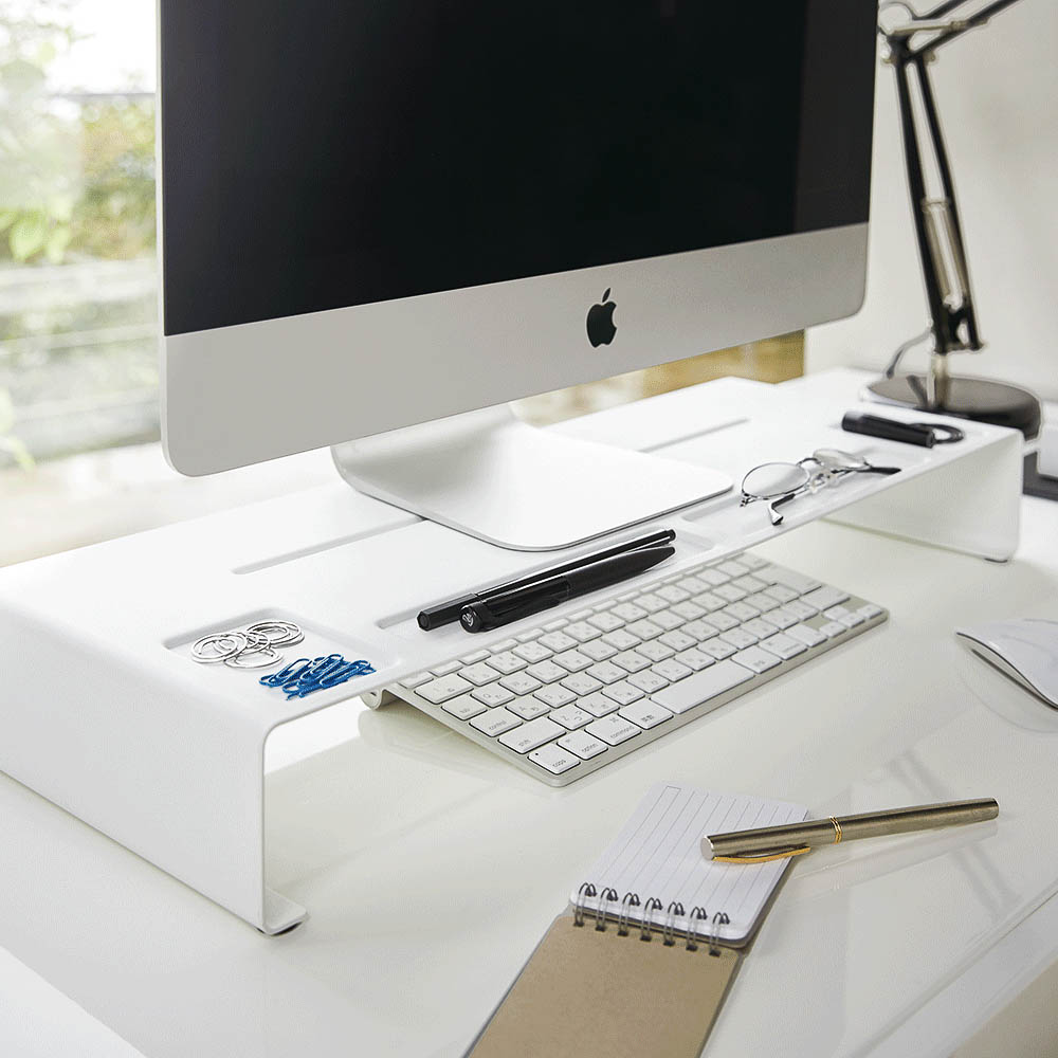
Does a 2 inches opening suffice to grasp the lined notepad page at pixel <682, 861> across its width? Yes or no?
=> No
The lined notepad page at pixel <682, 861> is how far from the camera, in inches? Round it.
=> 36
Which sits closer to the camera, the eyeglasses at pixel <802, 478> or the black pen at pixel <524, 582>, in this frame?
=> black pen
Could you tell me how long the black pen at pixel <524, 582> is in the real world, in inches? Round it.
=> 5
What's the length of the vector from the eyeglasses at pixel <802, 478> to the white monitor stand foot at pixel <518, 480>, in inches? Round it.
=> 7
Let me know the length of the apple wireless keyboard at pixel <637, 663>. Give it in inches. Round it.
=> 11
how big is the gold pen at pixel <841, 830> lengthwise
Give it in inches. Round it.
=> 6
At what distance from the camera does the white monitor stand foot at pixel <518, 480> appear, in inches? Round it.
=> 45
